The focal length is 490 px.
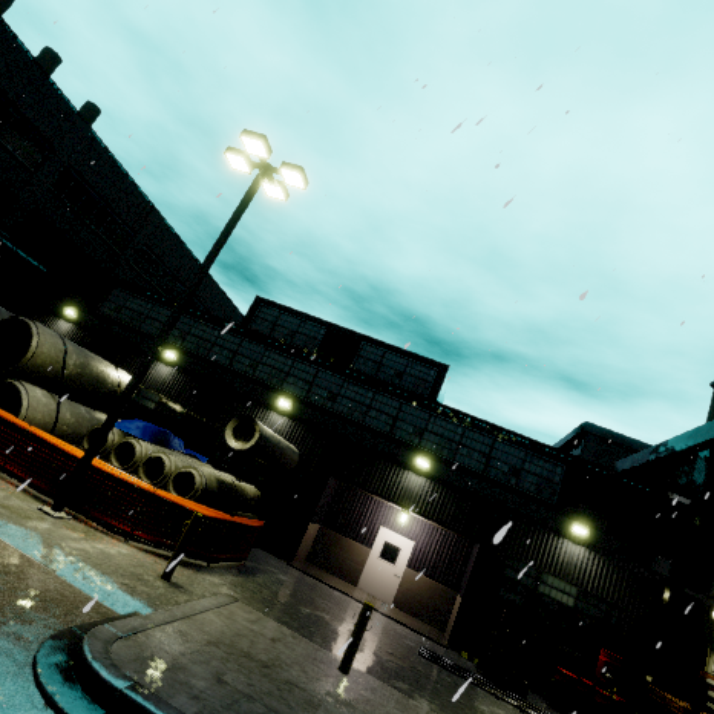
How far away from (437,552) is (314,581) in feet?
17.3

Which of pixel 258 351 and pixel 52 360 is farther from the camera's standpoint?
pixel 258 351

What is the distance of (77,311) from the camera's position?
23.7 metres

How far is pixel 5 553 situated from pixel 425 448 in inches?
561

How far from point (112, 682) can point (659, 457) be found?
22.7 m

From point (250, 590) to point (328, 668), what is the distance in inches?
156

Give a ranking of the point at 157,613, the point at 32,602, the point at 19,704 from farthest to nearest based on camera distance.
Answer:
the point at 157,613
the point at 32,602
the point at 19,704

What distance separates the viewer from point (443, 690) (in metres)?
11.7

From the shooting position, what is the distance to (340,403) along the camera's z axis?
813 inches

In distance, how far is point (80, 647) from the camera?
5820 mm

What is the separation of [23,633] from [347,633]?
8.35 metres

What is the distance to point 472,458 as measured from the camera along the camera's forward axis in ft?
63.0

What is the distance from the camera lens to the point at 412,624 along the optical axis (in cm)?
1773

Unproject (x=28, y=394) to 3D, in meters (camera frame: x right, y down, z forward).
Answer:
(-9.60, 1.07, 14.41)

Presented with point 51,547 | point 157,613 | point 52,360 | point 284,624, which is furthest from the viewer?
point 52,360

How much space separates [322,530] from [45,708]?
16394 millimetres

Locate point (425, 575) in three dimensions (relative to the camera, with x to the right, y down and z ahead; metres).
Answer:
(2.67, 8.53, 19.69)

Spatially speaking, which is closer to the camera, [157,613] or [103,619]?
[103,619]

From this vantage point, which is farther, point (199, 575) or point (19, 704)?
point (199, 575)

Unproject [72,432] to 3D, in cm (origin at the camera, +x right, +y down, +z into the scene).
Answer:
(-923, 243, 1608)

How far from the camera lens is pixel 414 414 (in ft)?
65.9

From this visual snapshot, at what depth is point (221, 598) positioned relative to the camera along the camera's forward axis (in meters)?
9.93

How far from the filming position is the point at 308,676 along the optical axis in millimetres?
8143
